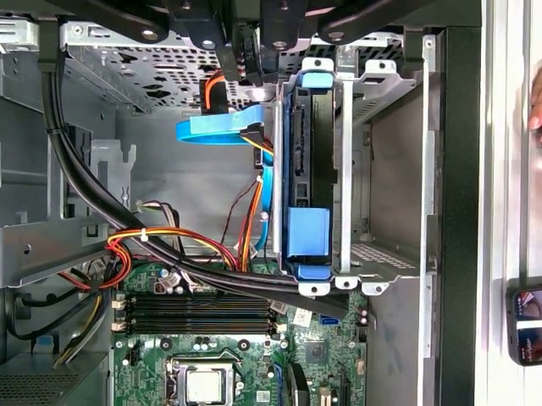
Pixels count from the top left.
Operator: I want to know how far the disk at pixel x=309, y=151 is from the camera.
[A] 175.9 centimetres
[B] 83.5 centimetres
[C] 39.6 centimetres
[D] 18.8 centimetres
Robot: [D]
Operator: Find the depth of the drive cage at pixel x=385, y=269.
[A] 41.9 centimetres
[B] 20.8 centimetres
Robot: [B]
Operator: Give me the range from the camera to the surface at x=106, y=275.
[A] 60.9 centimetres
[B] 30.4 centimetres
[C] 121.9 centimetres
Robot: [B]
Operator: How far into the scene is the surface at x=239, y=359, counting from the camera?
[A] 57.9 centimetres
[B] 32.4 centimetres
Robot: [B]
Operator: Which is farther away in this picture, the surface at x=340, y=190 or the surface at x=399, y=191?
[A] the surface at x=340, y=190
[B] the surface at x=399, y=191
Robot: [B]
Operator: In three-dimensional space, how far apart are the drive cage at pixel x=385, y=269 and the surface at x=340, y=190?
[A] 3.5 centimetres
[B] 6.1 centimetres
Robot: [B]
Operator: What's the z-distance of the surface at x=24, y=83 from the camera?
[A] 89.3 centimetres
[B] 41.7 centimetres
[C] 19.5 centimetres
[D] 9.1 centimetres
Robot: [C]
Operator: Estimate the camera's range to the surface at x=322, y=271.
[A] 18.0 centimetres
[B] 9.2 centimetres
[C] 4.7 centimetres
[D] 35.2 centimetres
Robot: [A]
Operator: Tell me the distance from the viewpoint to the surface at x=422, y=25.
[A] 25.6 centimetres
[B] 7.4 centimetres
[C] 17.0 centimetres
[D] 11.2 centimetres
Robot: [C]
